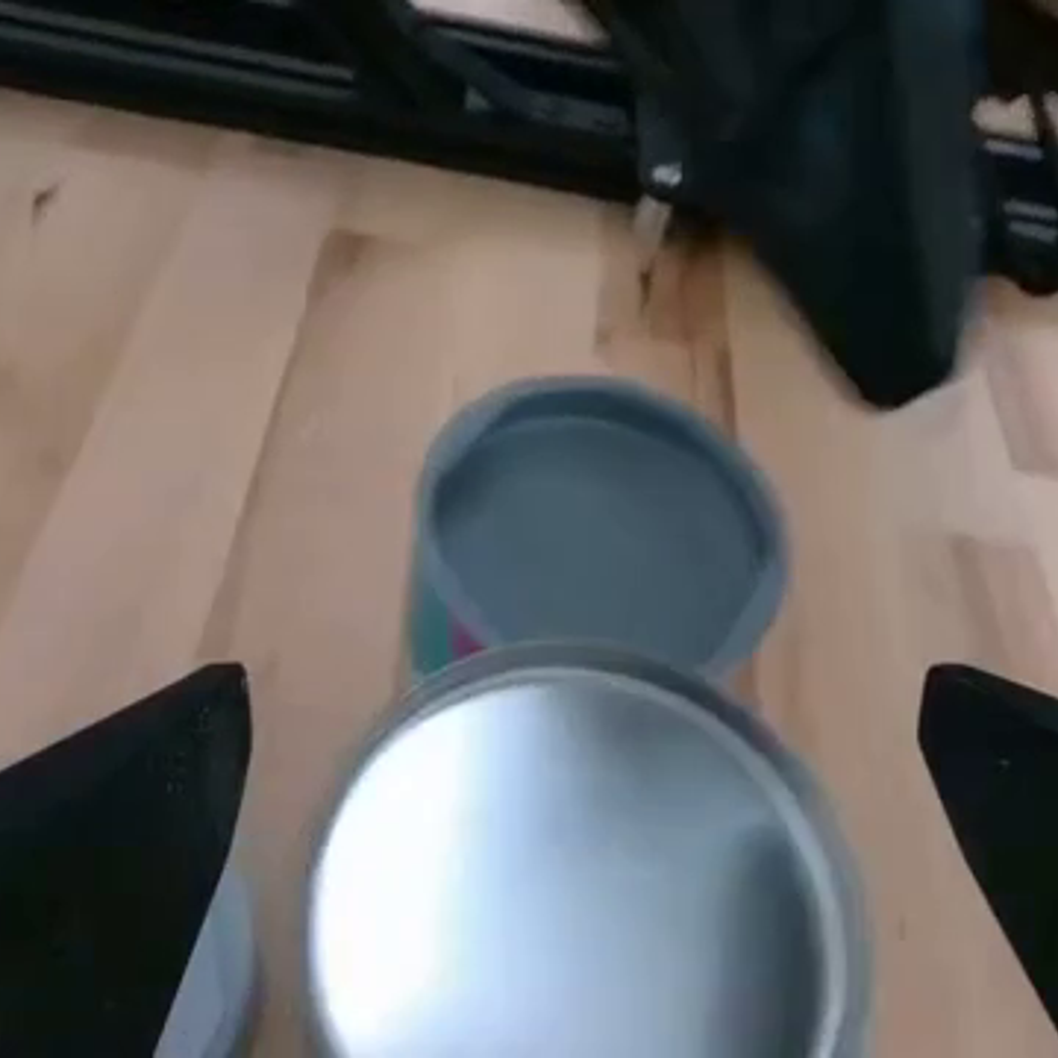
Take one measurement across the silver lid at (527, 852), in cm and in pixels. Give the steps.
Real size ≈ 6.4 cm
Endpoints: (318, 852), (844, 852)
Size in the image = 844 - 318 = 526 px
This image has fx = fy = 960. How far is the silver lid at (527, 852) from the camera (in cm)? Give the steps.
Depth = focal length × real size / size in the image = 960 × 6.4 / 526 = 11.7 cm
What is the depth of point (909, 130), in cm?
8.3
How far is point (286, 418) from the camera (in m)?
0.268
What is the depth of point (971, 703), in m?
0.106
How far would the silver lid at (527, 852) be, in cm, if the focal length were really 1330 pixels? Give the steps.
Depth = focal length × real size / size in the image = 1330 × 6.4 / 526 = 16.2 cm
